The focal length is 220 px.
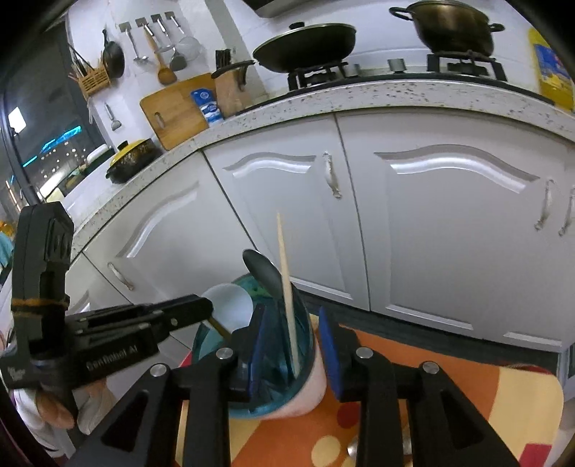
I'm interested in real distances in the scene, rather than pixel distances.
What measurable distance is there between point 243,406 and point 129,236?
21.78 inches

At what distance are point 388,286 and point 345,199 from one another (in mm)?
304

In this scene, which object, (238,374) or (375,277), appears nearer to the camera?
(238,374)

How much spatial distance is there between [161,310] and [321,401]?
7.96 inches

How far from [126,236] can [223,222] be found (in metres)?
0.342

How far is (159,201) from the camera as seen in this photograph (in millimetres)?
537

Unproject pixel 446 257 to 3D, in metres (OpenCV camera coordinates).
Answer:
(0.352, 0.004, 0.406)

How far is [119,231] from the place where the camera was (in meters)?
0.457

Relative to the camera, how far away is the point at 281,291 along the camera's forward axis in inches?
6.85

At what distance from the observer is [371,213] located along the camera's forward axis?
46.0cm

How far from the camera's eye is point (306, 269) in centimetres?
79.6

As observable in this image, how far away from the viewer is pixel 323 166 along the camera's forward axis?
1.433ft

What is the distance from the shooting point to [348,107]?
11.42 inches

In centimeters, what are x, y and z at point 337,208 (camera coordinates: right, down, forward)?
(11.3, -10.8, 50.3)

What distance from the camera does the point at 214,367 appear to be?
0.073m

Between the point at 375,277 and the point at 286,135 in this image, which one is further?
the point at 375,277

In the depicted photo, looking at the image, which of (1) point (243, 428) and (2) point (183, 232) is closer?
(1) point (243, 428)
